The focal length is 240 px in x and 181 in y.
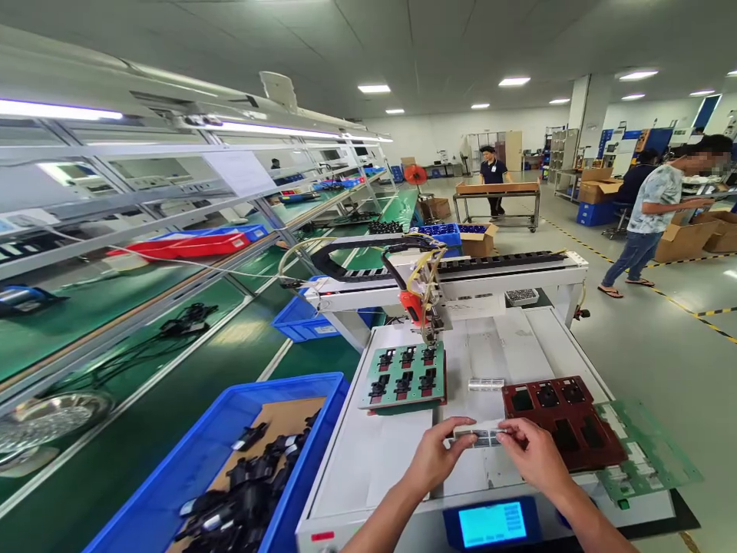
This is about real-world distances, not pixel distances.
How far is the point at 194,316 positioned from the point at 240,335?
1.758 ft

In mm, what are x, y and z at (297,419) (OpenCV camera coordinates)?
(-210, 631, 987)

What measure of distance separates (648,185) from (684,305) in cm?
156.4

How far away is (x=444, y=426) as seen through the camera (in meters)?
0.42

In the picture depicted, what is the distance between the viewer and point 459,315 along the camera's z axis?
0.86 metres

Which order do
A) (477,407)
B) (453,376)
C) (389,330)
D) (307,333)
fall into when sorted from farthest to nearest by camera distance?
(307,333)
(389,330)
(453,376)
(477,407)

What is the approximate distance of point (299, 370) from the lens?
4.270 ft

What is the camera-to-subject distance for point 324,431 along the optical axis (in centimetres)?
78.2

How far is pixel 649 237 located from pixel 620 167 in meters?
2.58

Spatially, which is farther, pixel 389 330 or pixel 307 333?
pixel 307 333

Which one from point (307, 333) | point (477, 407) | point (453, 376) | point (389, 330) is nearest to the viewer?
point (477, 407)

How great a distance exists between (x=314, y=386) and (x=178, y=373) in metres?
0.86

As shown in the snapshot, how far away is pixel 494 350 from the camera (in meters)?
0.70

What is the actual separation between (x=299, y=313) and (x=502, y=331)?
3.388ft

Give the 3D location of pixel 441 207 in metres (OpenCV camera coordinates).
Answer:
(1.266, -1.731, 4.445)

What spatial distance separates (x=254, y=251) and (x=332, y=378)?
854mm

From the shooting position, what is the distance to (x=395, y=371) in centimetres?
69.8

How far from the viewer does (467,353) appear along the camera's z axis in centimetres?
74.9

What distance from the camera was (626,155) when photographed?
7.884 ft

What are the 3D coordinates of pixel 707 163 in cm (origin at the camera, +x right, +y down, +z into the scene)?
(199.3, -98.1, 77.3)

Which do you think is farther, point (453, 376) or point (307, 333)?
point (307, 333)

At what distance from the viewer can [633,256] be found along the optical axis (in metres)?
1.29
